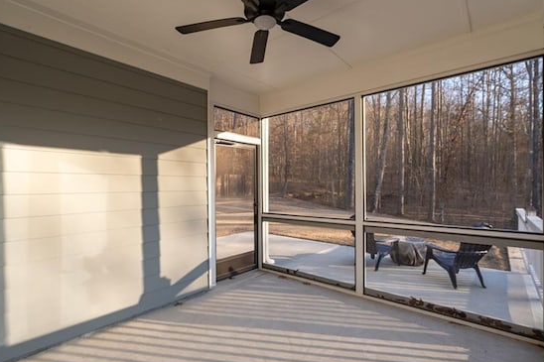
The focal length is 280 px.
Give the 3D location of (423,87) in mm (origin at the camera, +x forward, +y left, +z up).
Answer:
(3090, -1679, 1028)

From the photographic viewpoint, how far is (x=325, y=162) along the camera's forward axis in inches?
155

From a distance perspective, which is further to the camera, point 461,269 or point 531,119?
point 461,269

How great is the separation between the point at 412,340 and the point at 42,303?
3183 mm

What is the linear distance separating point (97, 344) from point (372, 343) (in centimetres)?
240

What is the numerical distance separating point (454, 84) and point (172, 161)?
319 cm

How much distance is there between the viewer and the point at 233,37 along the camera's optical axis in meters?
2.75

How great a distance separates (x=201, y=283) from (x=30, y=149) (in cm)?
227

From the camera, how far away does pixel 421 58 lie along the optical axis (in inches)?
117

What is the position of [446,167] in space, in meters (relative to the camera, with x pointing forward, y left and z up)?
(2.92, -1.84, 0.14)

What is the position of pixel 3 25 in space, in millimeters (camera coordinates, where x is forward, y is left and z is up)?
(2266, 2055, 1193)

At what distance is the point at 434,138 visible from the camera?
3.01 metres

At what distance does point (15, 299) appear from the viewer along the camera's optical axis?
2278 millimetres

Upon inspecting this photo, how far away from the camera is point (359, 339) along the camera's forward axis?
2.46 meters

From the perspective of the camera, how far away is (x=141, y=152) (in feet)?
10.1

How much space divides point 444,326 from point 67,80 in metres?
4.18

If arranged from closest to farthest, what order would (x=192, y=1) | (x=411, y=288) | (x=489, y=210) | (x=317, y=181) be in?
(x=192, y=1) < (x=489, y=210) < (x=411, y=288) < (x=317, y=181)

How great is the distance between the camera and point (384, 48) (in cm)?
295

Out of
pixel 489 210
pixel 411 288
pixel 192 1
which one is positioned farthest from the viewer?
pixel 411 288

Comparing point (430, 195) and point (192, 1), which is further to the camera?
point (430, 195)

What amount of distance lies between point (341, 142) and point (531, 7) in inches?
82.5

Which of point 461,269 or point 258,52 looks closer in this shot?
point 258,52

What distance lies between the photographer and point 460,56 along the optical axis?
2756 millimetres
